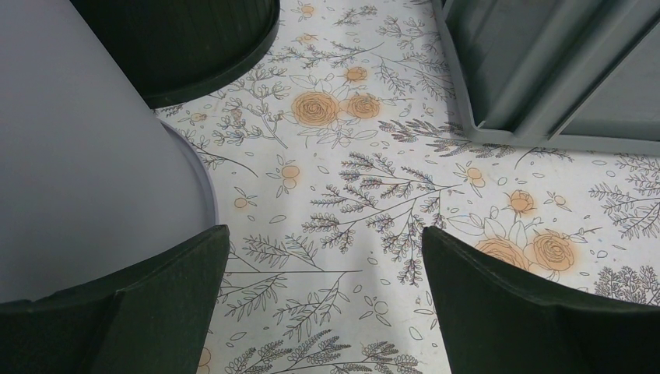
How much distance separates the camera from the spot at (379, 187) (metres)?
0.243
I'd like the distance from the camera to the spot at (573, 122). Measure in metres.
0.243
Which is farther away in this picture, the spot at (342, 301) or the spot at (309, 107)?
spot at (309, 107)
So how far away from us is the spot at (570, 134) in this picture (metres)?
0.251
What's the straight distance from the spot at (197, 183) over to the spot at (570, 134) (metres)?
0.276
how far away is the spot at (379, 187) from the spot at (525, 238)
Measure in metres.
0.106
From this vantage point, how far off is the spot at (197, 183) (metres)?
0.227
